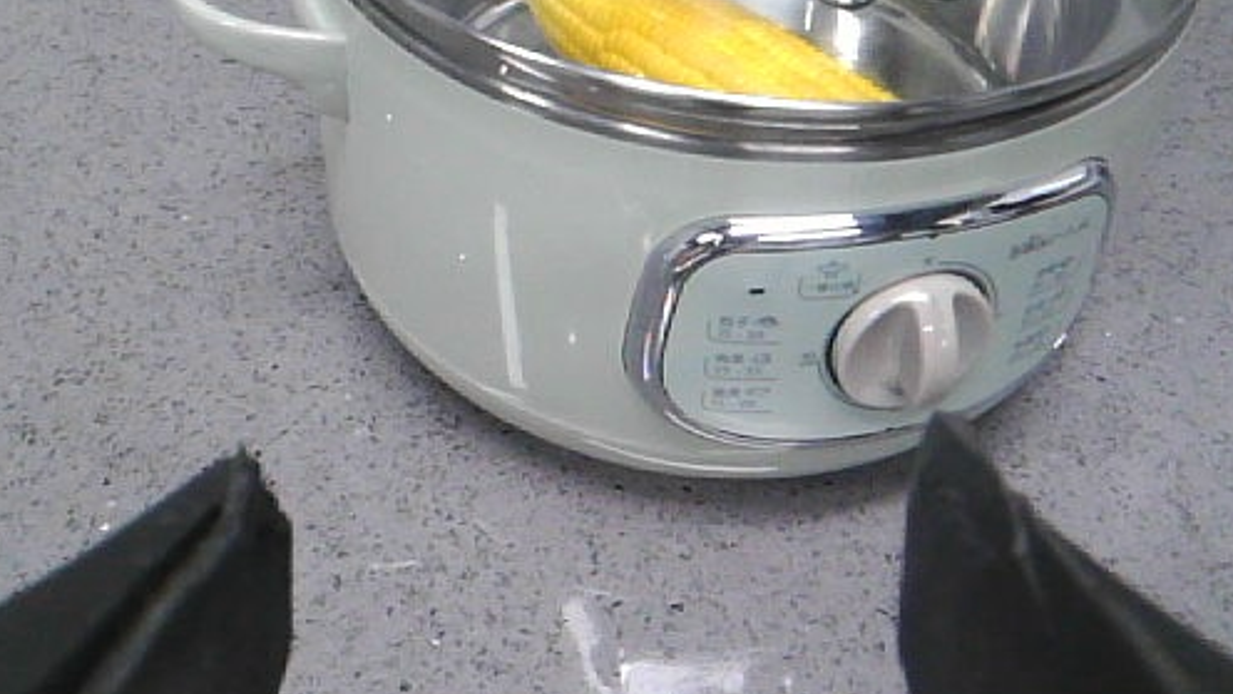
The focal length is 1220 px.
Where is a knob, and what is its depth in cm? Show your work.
Location: (908, 344)
Edges: (852, 399), (971, 280)
Span in pixels = √((971 - 852)² + (399 - 280)²) = 168 px
Real span ≈ 3.9 cm
Depth = focal length · real span / span in pixels = 1220 · 3.9 / 168 = 28.3 cm
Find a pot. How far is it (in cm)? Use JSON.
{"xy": [677, 277], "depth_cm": 26.7}
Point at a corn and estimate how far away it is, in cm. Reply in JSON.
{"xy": [615, 11], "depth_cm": 36.0}
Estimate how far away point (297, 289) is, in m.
0.397
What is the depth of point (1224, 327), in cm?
40.5
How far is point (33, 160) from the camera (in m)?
0.435
